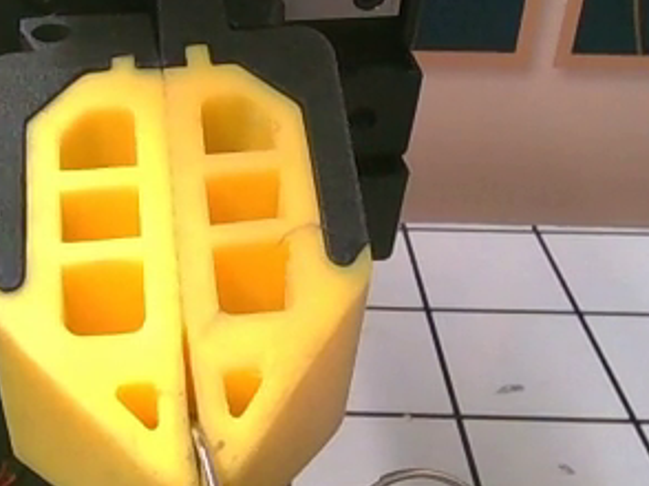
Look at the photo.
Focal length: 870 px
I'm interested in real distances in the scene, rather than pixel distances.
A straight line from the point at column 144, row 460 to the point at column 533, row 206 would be 27.4 inches long.
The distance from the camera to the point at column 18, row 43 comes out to 5.4 inches.
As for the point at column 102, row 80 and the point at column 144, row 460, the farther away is the point at column 102, row 80.
